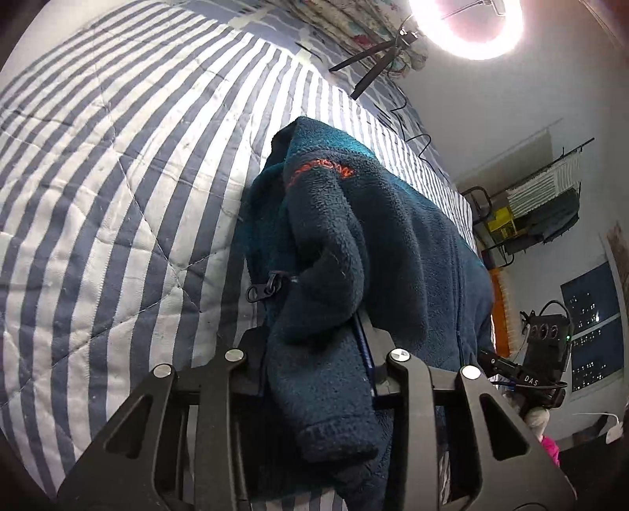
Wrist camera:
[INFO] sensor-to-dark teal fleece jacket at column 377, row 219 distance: 4.2 inches
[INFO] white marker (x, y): not in view
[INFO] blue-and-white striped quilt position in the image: column 117, row 177
